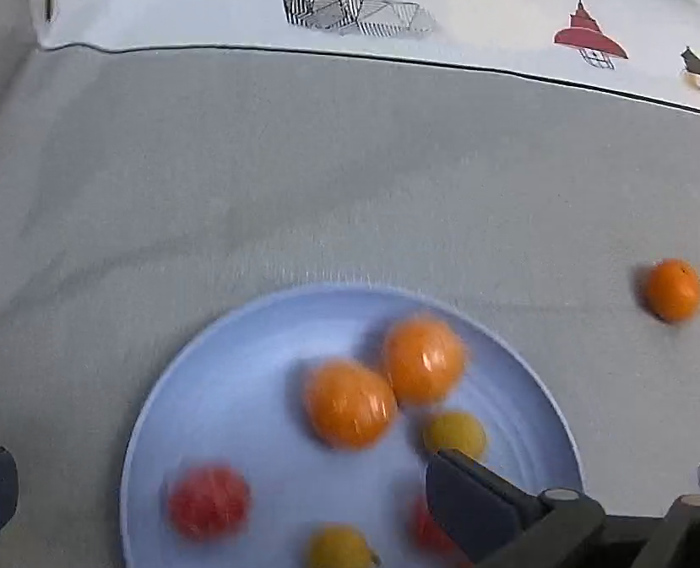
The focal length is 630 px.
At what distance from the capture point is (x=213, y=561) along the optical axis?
22.5cm

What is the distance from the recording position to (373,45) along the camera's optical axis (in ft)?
1.468

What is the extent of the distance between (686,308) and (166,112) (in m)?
0.342

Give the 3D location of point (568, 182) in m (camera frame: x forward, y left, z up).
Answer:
(0.405, -0.150, 0.068)

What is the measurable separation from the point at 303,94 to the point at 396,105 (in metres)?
0.063

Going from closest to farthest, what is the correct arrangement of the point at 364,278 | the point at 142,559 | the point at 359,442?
the point at 142,559
the point at 359,442
the point at 364,278

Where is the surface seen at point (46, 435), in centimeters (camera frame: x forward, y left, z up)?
(23.7, 12.6, -6.5)

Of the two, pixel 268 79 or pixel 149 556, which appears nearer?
pixel 149 556

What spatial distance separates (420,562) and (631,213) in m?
0.279

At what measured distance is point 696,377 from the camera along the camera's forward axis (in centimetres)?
33.8

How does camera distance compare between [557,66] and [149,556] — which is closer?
[149,556]

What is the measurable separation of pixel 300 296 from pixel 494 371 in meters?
0.098

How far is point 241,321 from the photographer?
0.268 metres

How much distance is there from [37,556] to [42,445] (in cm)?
4.9

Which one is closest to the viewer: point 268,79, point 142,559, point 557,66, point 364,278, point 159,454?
point 142,559

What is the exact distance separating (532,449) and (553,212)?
0.168 metres

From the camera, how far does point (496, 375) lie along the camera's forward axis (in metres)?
0.289

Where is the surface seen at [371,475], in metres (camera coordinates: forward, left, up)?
(0.263, -0.011, -0.082)

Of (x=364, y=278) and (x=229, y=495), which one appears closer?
(x=229, y=495)

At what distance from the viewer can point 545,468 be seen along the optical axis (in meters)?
0.272

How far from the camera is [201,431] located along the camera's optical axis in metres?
0.250

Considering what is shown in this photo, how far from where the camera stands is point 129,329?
27.6cm

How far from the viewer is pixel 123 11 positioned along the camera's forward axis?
1.378 ft
